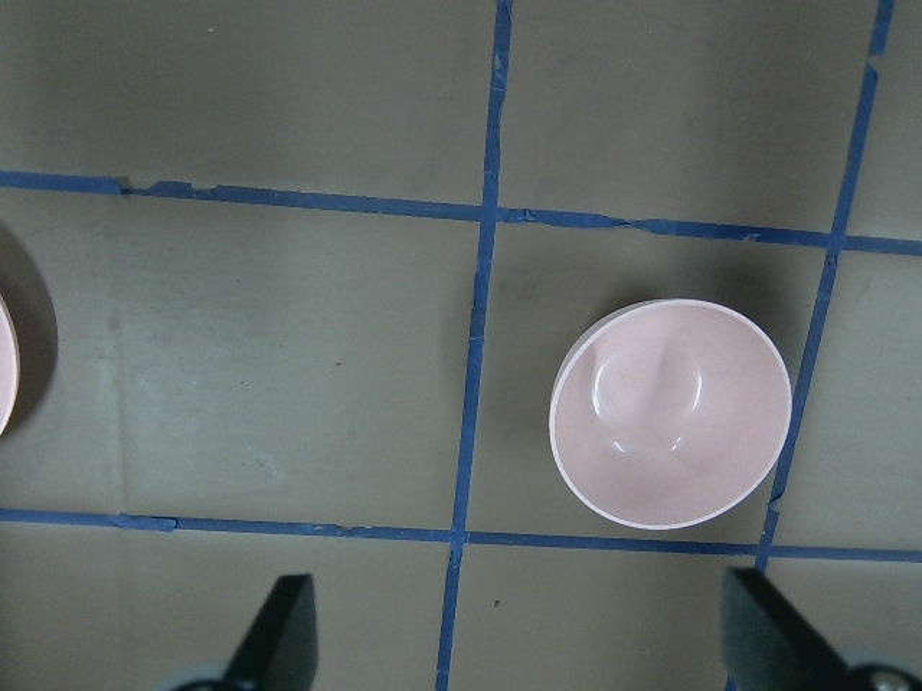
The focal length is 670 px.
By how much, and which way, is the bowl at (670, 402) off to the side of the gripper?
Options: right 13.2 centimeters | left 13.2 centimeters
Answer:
right 13.2 centimeters
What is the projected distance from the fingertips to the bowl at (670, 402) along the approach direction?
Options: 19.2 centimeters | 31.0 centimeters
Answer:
31.0 centimeters
